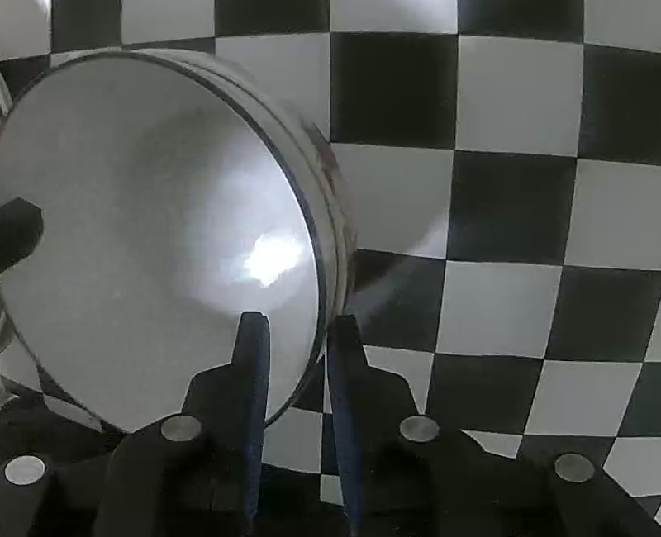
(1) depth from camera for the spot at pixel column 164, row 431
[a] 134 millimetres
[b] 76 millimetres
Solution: b
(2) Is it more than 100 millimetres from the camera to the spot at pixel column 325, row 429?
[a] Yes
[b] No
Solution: a
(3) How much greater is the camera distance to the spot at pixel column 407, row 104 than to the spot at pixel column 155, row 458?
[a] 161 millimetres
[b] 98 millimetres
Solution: b
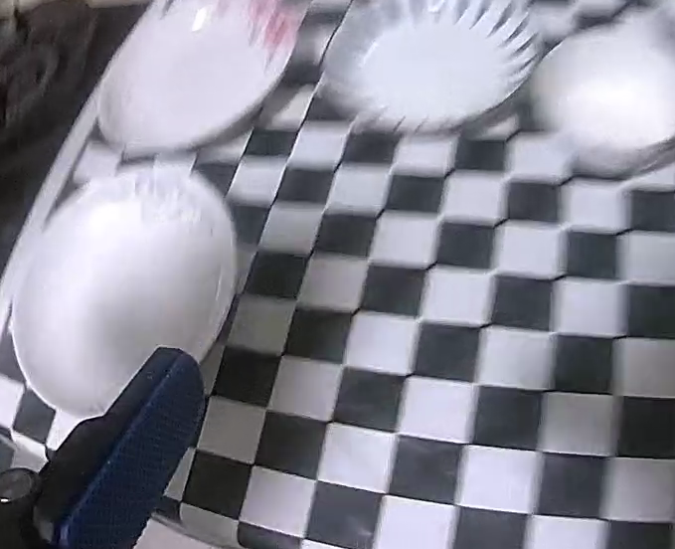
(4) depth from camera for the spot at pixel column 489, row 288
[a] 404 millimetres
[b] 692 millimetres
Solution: a
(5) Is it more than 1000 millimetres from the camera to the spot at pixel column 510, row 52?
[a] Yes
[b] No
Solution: b
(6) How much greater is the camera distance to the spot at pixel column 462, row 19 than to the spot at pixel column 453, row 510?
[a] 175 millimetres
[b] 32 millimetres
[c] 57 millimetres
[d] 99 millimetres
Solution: a
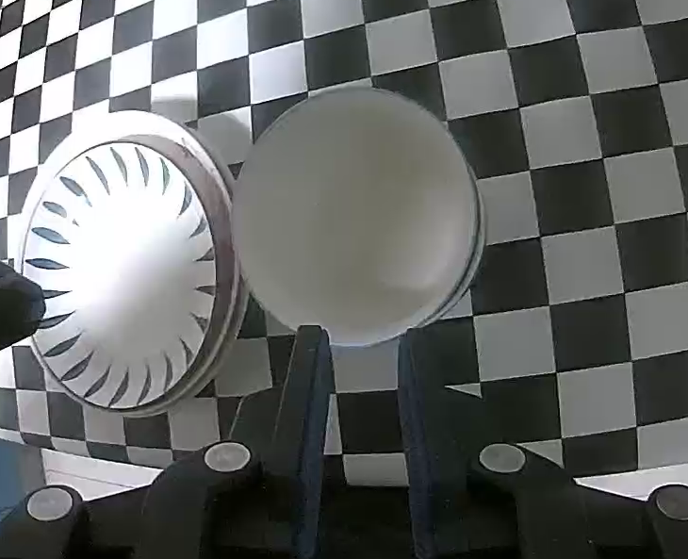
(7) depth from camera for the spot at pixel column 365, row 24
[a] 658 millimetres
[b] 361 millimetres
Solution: b
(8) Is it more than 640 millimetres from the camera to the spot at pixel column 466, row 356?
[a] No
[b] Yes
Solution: a
